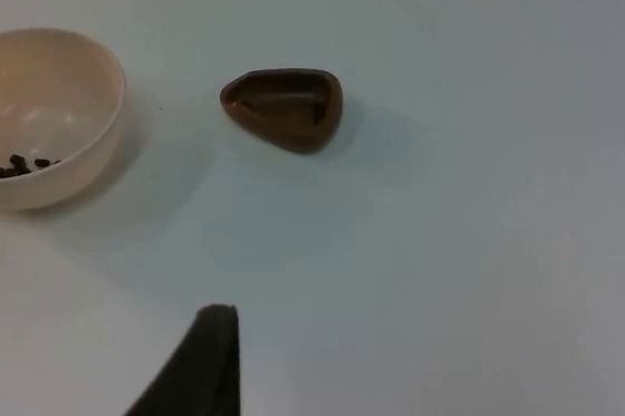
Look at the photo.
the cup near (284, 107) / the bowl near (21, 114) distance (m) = 0.199
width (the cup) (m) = 0.088
